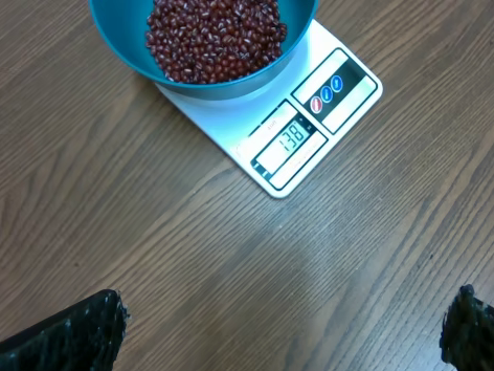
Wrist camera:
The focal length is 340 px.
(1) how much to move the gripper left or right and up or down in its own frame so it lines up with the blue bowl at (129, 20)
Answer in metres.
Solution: left by 0.132 metres, then up by 0.075 metres
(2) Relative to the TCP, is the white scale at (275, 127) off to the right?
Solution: no
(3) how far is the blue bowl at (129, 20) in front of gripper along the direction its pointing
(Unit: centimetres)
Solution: ~23.9 centimetres
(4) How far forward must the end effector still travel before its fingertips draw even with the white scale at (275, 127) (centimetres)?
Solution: ~23.5 centimetres
